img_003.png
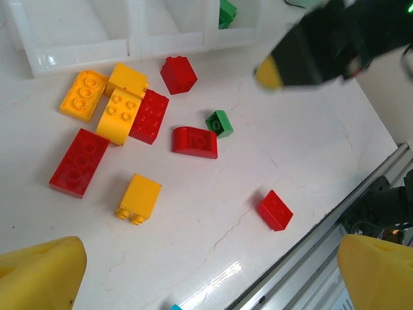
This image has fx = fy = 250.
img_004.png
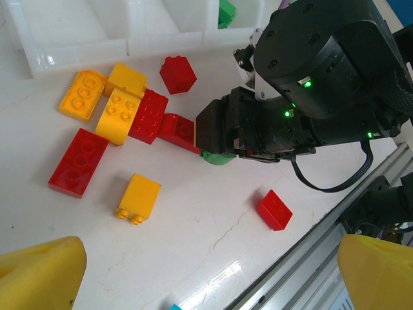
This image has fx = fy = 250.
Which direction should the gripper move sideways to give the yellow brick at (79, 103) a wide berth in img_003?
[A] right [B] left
A
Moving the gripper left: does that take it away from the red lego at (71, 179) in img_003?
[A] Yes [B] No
B
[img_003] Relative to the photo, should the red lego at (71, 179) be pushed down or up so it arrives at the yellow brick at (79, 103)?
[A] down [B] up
B
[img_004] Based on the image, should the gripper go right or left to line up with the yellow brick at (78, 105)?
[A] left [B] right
A
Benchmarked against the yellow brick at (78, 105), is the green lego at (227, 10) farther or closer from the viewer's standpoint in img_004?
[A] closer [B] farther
B
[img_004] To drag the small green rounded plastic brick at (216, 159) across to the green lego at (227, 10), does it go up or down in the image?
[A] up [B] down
A
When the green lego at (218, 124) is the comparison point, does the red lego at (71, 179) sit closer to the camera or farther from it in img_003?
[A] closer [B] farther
A
